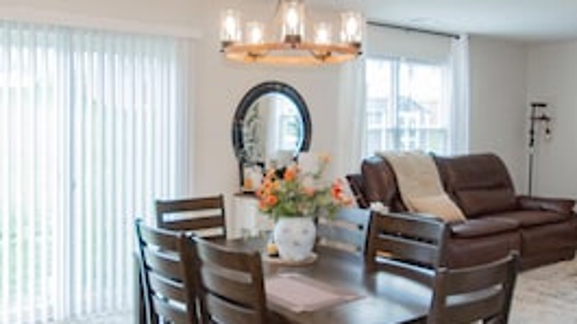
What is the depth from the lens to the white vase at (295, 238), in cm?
287.5
